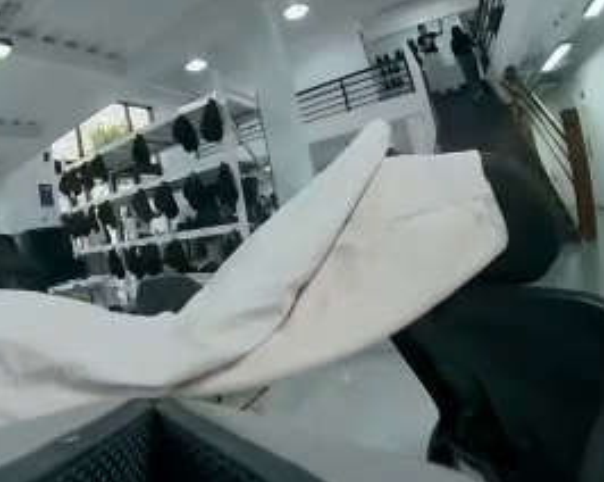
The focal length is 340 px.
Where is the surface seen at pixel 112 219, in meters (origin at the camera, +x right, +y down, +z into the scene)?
(-1.532, -0.177, 2.521)

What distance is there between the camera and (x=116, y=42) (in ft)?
8.567

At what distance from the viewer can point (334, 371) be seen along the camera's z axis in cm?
229.6

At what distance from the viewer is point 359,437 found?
1592mm

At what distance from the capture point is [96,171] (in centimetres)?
251.7

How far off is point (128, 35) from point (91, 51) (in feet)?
1.359

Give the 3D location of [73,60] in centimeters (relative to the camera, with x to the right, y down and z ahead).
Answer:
(-194.5, -170.2, 240.8)

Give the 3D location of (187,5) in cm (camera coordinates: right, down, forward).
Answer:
(-82.7, -202.3, 247.7)

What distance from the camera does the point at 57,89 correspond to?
3.040 meters

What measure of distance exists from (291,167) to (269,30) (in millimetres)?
1049

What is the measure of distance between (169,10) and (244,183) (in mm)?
1800

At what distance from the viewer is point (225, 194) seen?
207.3 cm

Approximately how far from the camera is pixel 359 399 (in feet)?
6.375

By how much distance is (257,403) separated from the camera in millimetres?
1929

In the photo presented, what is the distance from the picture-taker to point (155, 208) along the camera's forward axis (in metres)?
2.321

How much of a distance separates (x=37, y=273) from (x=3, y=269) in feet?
0.478
